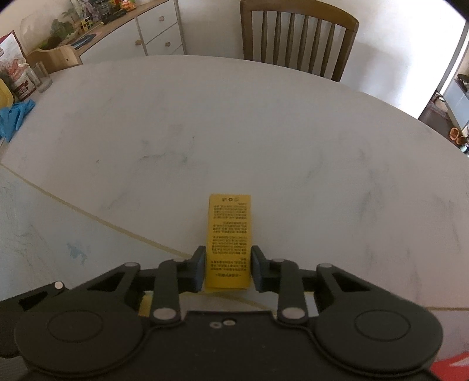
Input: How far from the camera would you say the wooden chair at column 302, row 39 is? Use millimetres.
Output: 671 millimetres.
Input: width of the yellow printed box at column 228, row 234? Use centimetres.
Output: 2.9 centimetres.
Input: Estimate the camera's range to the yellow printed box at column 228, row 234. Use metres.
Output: 0.141 metres.
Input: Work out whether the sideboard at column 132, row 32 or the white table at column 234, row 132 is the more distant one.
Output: The sideboard.
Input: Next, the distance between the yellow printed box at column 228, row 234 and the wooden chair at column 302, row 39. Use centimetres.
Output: 90.6 centimetres.
